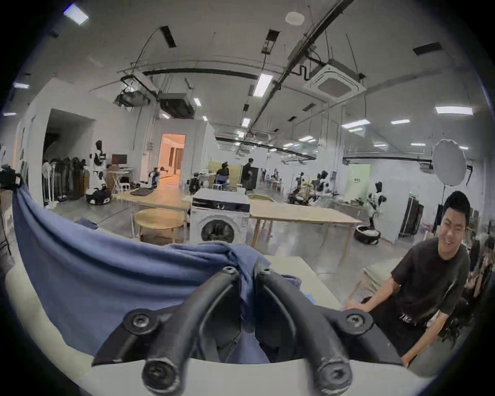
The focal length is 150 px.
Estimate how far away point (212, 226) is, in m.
1.44
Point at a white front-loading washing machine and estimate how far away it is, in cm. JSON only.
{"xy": [219, 213], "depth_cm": 139.6}
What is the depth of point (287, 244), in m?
2.56
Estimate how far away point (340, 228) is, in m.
3.81
